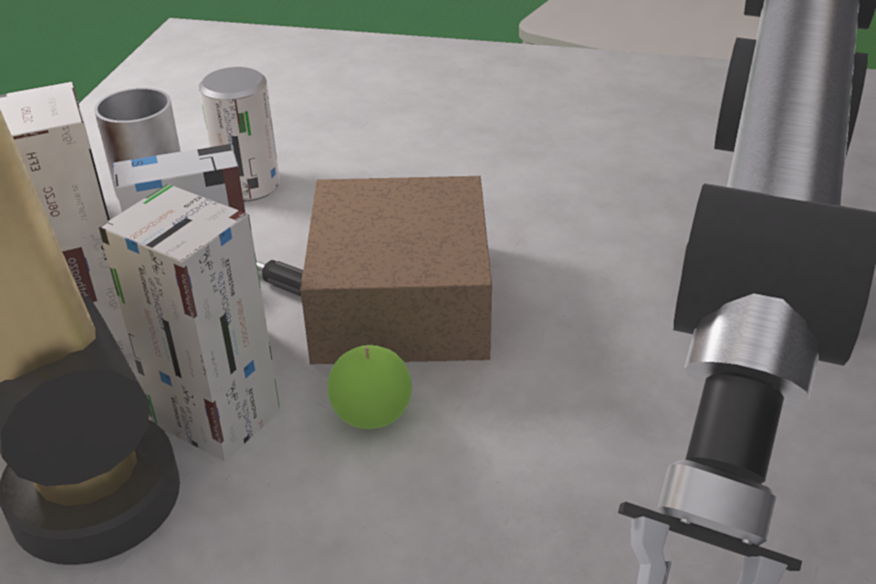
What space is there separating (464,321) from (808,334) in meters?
0.31

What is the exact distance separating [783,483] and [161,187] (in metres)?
0.49

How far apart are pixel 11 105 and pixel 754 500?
1.886 feet

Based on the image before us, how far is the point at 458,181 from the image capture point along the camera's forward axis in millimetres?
892

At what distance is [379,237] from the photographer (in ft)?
2.70

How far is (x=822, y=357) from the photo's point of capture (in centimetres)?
56.0

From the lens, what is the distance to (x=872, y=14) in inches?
30.24

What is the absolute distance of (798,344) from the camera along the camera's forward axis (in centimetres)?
53.5

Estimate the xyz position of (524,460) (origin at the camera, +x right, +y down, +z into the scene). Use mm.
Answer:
(64, 125, 732)

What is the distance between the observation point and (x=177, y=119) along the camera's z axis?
3.798 ft

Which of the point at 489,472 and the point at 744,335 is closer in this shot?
the point at 744,335

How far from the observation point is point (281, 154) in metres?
1.09

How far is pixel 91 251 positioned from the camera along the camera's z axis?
2.503 feet

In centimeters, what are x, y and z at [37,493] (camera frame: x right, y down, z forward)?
(-27.0, 13.6, 66.9)

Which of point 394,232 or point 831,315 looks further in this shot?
point 394,232

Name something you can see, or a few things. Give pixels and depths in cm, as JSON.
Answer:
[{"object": "can", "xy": [243, 125], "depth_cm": 96.0}]

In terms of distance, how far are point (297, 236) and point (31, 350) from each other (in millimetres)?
411

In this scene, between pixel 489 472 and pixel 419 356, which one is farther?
pixel 419 356
